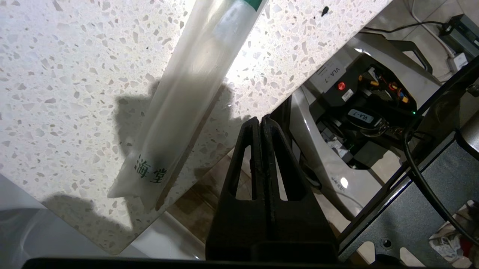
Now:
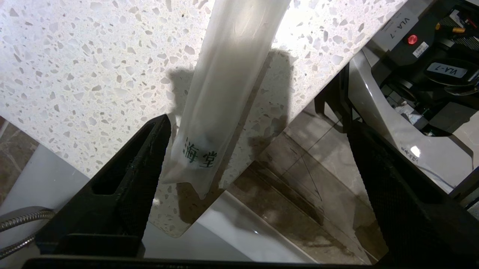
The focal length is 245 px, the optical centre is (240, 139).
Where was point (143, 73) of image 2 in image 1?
[102, 92]
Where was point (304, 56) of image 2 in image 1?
[248, 95]
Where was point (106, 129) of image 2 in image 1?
[55, 141]
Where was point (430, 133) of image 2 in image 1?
[354, 166]
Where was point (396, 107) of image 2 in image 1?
[328, 141]
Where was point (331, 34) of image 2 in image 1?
[269, 80]
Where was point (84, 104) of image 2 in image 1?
[33, 115]
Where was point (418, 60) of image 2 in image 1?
[346, 104]
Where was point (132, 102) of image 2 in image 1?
[87, 118]
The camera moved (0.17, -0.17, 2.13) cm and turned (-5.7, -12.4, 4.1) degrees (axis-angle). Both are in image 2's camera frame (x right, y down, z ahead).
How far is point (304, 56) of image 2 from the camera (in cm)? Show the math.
In image 1: (248, 95)
Lens distortion: small
With the camera's turn undone = (248, 95) rotated by (5.7, 12.4, -4.1) degrees = (299, 65)
Shift in y = 65 - 56 = 9 px, too small to triangulate
Depth ~ 12.8 cm
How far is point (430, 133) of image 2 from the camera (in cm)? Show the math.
In image 1: (354, 166)
Lens distortion: small
With the camera's turn undone = (354, 166) rotated by (5.7, 12.4, -4.1) degrees = (427, 132)
Shift in x = 427 - 430 = -3 px, too small to triangulate
Depth ~ 86.0 cm
